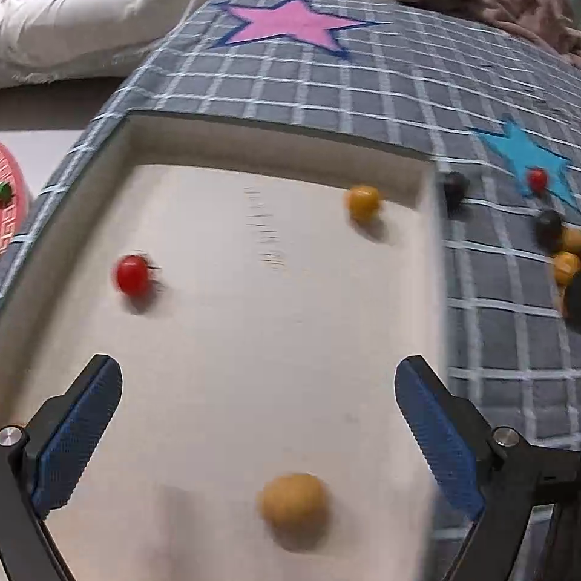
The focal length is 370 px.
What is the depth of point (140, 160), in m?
0.25
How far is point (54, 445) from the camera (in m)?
0.07
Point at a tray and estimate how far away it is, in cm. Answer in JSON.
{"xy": [265, 351], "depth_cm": 17.5}
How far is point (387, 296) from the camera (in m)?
0.19
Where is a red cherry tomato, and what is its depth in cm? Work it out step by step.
Position in the image: (131, 275)
Endpoints: (132, 254), (132, 296)
Size in the image = 296 - 254 = 42 px
True size ~ 2.2 cm
Distance from the camera = focal length * true size / size in the image = 370 * 2.2 / 42 = 19.4 cm
